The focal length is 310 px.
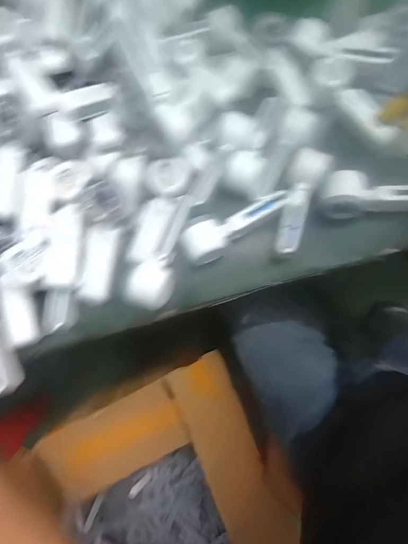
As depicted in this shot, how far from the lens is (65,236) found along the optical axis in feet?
1.291

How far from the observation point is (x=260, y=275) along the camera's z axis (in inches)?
19.55

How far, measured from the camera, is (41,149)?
0.435 metres

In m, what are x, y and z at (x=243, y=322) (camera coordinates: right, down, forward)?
(0.082, 0.104, 0.632)

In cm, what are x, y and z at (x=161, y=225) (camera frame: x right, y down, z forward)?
(-6.0, -6.6, 43.3)

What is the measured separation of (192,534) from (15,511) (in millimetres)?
554

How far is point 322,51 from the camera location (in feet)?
1.598

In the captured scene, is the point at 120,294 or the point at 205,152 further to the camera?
the point at 205,152

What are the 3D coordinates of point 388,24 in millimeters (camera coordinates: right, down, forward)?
(309, -414, 510)

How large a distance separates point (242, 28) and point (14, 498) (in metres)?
0.717

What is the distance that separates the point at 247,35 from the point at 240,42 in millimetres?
15

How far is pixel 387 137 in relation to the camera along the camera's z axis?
46.8cm

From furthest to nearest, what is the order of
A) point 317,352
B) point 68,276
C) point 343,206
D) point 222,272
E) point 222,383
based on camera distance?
point 222,383
point 317,352
point 222,272
point 343,206
point 68,276

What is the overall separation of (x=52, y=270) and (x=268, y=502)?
58.3 cm

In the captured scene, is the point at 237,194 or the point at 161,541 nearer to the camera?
the point at 237,194

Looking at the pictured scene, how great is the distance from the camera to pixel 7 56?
445mm

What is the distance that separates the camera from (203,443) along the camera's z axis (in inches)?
23.92

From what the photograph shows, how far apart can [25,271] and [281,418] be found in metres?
0.522

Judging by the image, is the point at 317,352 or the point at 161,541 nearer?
the point at 317,352

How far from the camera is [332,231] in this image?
1.534 ft

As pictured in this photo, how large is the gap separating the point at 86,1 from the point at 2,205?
343 mm

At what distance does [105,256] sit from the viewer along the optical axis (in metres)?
0.408

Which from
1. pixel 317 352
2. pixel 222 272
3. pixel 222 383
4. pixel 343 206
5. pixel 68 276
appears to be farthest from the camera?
pixel 222 383
